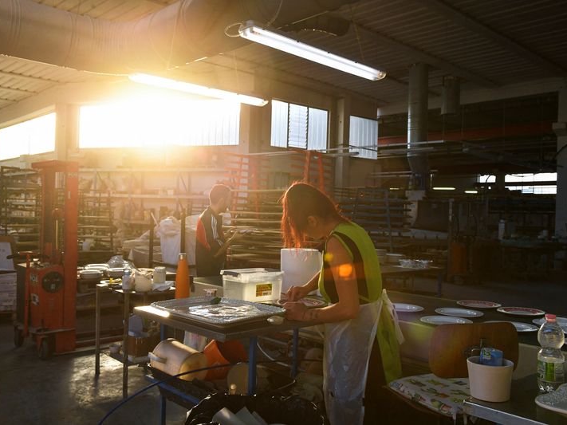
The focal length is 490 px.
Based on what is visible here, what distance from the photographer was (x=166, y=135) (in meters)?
12.5

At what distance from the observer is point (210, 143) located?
39.9 ft

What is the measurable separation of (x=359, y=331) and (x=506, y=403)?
0.88 m

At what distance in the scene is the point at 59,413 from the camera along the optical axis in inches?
142

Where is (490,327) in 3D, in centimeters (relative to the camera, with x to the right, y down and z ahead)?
(89, 50, 215)

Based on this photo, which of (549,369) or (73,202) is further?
(73,202)

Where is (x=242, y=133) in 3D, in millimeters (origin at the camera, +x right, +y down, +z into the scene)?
(-955, -1852, 11563)

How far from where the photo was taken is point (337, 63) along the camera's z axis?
5863 millimetres

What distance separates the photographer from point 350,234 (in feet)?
7.95

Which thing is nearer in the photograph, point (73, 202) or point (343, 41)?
point (73, 202)

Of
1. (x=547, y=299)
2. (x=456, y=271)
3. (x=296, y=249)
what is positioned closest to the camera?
(x=296, y=249)

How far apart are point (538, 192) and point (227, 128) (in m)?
15.2

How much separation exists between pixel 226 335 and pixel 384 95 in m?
13.0

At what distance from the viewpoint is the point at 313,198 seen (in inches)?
98.1

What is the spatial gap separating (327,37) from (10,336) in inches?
300

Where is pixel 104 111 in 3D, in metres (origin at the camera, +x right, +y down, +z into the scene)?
(-4.91, -2.78, 13.49)

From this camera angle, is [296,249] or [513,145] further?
[513,145]

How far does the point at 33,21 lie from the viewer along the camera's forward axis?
5550mm

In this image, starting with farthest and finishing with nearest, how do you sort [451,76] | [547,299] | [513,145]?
[513,145]
[451,76]
[547,299]

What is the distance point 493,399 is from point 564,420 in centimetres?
22

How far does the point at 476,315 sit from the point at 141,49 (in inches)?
204

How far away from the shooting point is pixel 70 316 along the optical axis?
5092 millimetres

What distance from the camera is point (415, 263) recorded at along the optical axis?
18.7ft
